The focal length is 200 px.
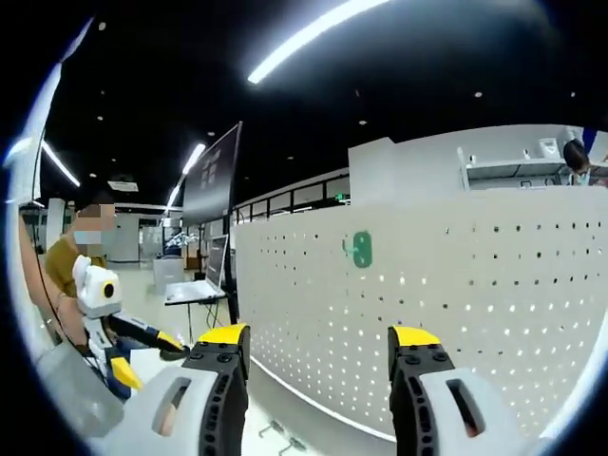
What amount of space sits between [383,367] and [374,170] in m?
2.854

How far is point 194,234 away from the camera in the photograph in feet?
13.330

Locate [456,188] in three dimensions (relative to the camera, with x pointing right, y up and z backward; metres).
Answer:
(1.797, 0.577, -2.071)

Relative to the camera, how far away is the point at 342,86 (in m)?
1.835

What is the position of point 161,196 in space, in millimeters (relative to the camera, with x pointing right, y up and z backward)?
(-4448, 1078, -4437)

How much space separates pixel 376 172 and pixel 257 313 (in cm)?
272.5

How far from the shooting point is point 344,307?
25.6cm

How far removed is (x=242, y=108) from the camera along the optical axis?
2.128m

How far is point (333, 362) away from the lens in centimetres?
26.4

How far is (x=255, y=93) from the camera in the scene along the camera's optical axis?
1897 mm

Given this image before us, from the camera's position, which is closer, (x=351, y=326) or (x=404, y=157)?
(x=351, y=326)

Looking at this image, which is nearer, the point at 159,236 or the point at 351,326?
the point at 351,326

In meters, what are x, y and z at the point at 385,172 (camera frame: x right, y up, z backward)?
(0.975, 0.863, -2.626)

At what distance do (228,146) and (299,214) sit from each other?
0.547m

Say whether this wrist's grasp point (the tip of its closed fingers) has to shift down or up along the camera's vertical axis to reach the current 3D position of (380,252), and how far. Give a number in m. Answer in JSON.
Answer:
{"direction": "up", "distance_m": 0.034}

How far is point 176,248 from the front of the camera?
3.914 meters

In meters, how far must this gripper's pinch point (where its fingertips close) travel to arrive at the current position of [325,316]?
0.166

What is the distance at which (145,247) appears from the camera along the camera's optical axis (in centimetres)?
400.0

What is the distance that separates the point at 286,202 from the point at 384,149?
9.147ft

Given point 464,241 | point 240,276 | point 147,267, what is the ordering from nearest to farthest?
1. point 464,241
2. point 240,276
3. point 147,267

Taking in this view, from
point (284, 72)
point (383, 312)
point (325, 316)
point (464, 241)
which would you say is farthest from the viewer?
point (284, 72)

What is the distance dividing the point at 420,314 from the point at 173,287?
1030 millimetres

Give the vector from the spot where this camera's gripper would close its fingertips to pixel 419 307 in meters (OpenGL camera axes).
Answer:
(0.101, -0.025, -0.060)

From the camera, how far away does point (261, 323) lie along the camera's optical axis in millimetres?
406

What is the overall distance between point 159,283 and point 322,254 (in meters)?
4.390

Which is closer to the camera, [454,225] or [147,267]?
[454,225]

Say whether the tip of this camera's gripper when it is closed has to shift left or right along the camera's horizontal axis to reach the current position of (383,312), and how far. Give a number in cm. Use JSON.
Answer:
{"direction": "right", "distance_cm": 6.9}
